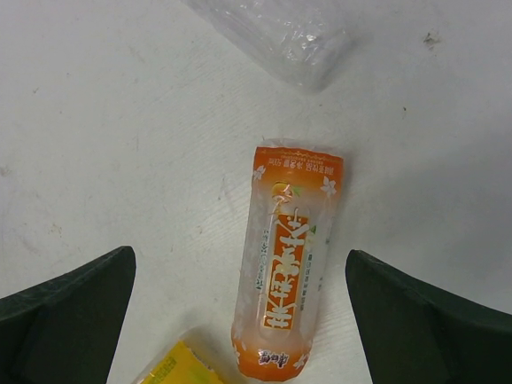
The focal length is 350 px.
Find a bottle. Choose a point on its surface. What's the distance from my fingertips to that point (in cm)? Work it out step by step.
Where the fingertips would meet: pixel (240, 255), depth ≈ 14.9 cm
Bottle: pixel (297, 182), depth ≈ 23.0 cm
Ahead = object depth − fingertip depth = 23.0 − 14.9 = 8.1 cm
Right of the fingertips ≈ 3.6 cm
Down from the fingertips ≈ -3.8 cm
Total distance = √(ahead² + right² + down²) = √(8.1² + 3.6² + (-3.8)²) = 9.6 cm
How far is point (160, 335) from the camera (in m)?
0.349
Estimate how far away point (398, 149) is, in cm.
26.6
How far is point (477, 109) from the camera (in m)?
0.247
